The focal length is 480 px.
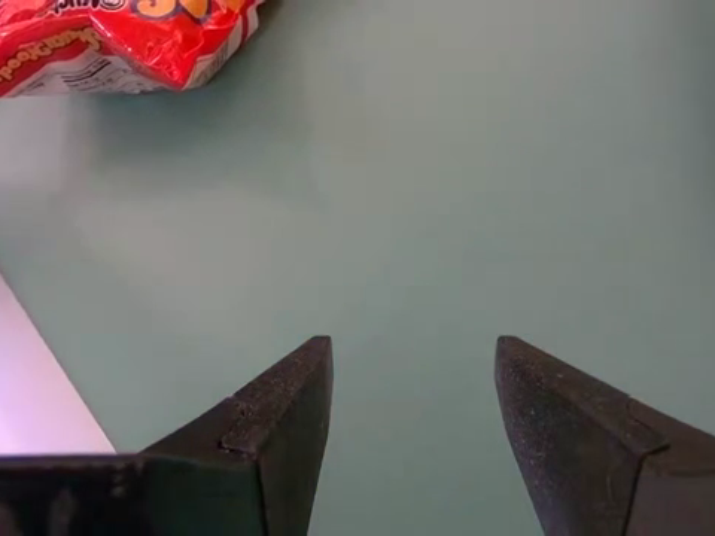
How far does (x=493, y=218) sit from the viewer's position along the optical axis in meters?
0.19

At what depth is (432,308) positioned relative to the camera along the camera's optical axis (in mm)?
179

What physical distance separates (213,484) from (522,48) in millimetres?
222

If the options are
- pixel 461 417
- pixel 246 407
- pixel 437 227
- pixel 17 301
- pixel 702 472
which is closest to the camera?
pixel 702 472

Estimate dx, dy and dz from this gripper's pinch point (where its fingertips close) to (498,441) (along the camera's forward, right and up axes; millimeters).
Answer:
(48, 33, -37)

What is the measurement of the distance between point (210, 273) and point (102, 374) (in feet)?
0.20

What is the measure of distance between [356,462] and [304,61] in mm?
187

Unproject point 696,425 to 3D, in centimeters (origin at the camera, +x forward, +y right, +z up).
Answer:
(14.6, 10.6, -4.9)

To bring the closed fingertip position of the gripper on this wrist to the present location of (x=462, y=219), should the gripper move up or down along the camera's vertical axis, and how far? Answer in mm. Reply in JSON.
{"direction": "up", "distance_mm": 39}

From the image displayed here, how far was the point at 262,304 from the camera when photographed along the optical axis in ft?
0.64

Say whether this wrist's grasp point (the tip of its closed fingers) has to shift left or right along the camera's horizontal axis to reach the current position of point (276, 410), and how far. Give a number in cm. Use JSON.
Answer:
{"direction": "left", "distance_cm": 2.5}

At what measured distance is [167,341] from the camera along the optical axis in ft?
0.66

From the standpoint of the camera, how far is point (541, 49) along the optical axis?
0.21 meters

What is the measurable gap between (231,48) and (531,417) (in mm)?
224

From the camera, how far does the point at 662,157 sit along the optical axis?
0.589ft

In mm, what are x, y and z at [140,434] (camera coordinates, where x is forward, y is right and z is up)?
(187, -84, -64)

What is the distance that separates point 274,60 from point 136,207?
100 mm

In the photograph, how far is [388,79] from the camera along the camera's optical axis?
0.734 ft

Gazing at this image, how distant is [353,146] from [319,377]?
145mm

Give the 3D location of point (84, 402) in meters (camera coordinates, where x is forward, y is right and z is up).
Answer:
(0.198, -0.112, -0.055)

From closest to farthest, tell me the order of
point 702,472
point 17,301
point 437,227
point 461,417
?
1. point 702,472
2. point 461,417
3. point 437,227
4. point 17,301

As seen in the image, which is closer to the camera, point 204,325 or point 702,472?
point 702,472

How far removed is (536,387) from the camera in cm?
8.2

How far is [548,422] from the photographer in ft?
0.26

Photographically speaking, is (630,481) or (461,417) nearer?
(630,481)

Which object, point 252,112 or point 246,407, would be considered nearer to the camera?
point 246,407

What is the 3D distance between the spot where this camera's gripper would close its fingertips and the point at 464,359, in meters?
0.07
